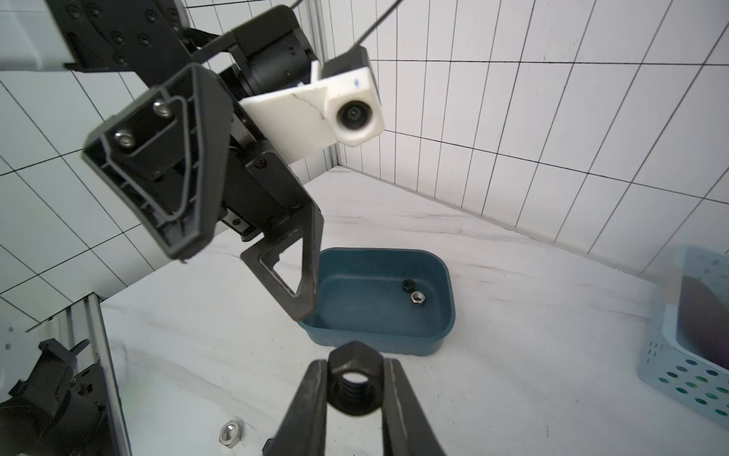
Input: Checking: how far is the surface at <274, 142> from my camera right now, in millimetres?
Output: 155 millimetres
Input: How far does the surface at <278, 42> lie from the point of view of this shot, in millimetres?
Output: 179 millimetres
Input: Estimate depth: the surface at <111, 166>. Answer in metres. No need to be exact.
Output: 0.10 metres
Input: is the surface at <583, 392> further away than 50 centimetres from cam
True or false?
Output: False
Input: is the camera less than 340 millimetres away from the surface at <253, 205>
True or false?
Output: True
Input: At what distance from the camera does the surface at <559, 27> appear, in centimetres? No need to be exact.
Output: 39 centimetres
